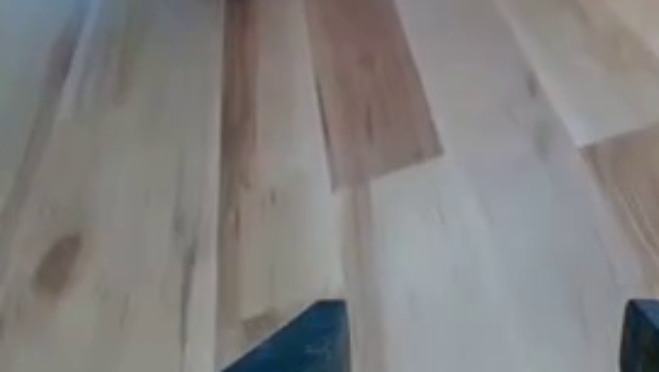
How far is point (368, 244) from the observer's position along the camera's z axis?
0.878 feet

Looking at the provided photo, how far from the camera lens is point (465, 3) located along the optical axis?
0.364 m

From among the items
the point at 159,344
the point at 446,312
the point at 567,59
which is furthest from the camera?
the point at 567,59

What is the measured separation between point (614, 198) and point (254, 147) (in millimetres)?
150

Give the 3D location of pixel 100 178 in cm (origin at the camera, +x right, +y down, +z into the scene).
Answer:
(-9.6, -0.3, 35.2)

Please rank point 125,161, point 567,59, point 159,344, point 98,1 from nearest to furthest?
point 159,344, point 567,59, point 125,161, point 98,1

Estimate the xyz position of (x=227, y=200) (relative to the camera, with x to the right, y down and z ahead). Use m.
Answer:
(-0.038, 0.006, 0.311)

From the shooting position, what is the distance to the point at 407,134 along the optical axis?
11.98 inches

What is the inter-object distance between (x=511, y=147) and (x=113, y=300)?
0.152 m

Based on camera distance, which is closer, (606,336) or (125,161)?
(606,336)

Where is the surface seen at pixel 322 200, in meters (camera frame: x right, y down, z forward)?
(-0.002, 0.005, 0.292)

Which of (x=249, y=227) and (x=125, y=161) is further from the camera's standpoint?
(x=125, y=161)

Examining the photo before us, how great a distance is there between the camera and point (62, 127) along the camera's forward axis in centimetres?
39.7

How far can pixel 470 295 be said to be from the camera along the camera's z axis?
0.236 meters

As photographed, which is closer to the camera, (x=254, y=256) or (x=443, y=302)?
(x=443, y=302)

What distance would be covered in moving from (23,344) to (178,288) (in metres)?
0.058

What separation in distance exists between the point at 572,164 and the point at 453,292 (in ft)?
0.213

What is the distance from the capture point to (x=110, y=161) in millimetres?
360

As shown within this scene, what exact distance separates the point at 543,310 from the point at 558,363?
19 mm

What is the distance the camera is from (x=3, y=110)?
0.430 metres

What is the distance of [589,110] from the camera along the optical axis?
0.280 meters

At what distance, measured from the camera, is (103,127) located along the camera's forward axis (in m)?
0.384

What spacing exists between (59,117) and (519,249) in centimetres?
25.6
